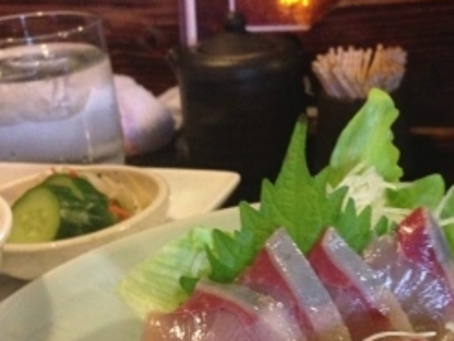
Need depth of the black ceramic teapot at (240, 100) from the camera. [centimeters] Number only.

64.5

From where the camera stands, is the spot at pixel (41, 122) or the cucumber pickle at (59, 211) closer?

cucumber pickle at (59, 211)

Give me the range from the camera to the spot at pixel (168, 325). [centimeters] Number only.

45.0

